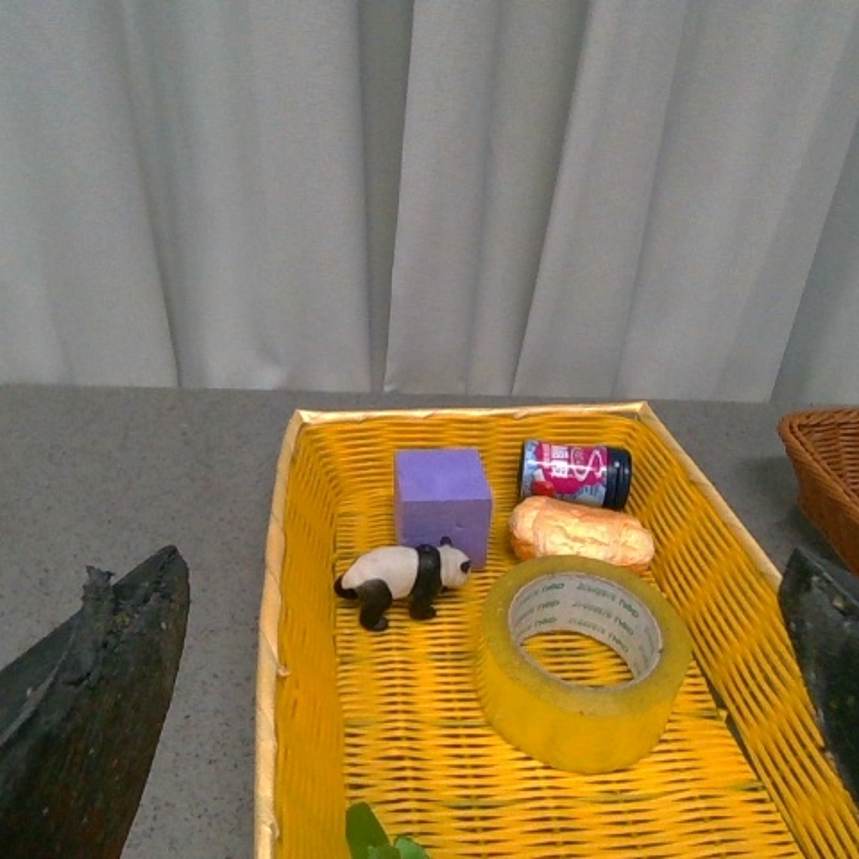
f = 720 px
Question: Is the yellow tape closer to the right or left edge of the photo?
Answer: right

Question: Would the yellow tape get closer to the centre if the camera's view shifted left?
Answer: no

